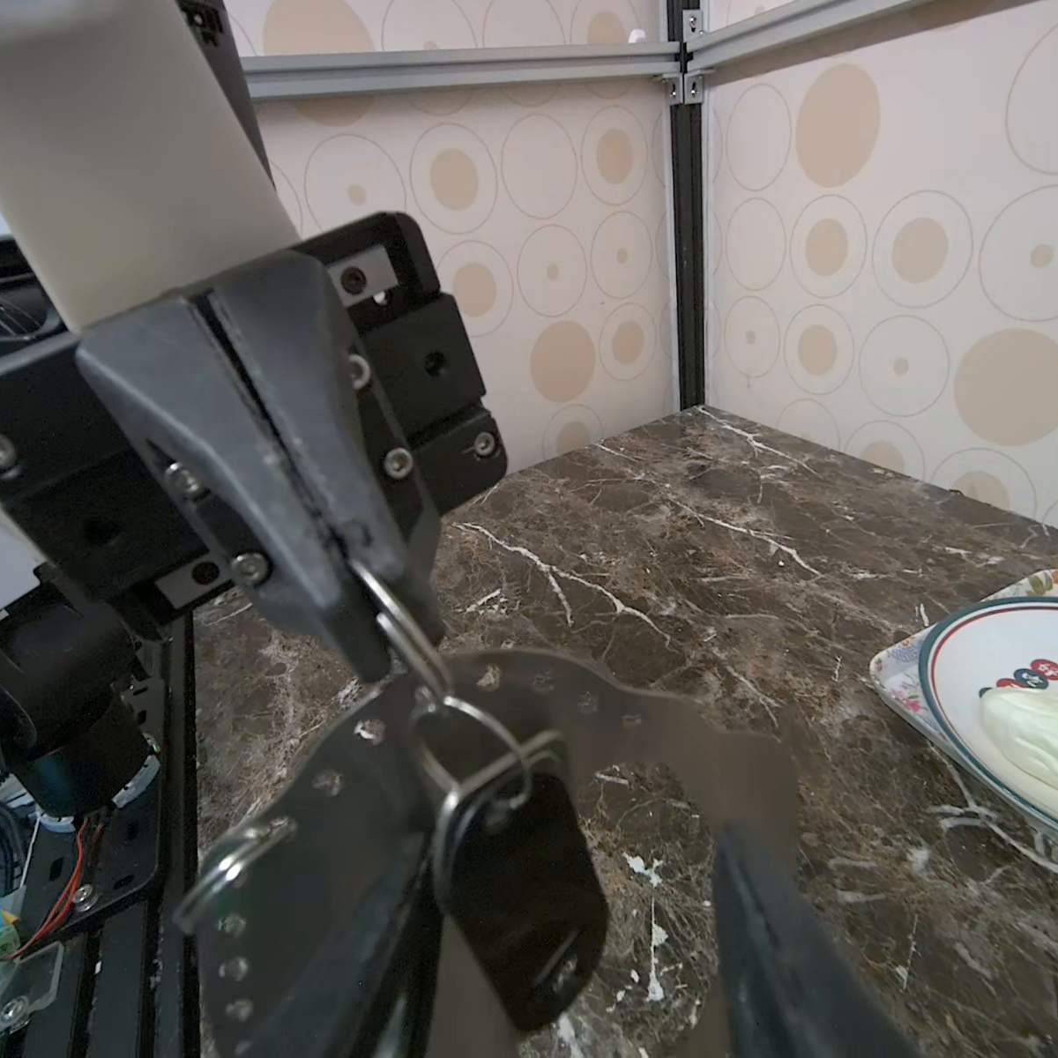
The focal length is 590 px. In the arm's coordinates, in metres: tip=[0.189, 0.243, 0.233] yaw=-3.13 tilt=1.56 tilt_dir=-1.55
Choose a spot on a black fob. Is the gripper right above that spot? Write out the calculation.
Black fob: pixel (523, 889)
Spot straight below the gripper: (579, 863)
Error right in the picture ≈ -0.006 m
Error up in the picture ≈ -0.013 m
Picture right, in the arm's axes = (cos(yaw), sin(yaw)) = (cos(-3.13), sin(-3.13)) = (-1.000, -0.012)
Picture up, in the arm's axes = (-sin(yaw), cos(yaw)) = (0.012, -1.000)
Move = error right · picture right + error up · picture up = -0.006 · (-1.000, -0.012) + (-0.013) · (0.012, -1.000) = (0.006, 0.013) m
Goal = tip + move = (0.189, 0.243) + (0.006, 0.013) = (0.195, 0.256) m
Length of the move = √(0.006² + 0.013²) = 0.014 m
Lined up (within 0.02 m)? 0.014 < 0.02, so yes
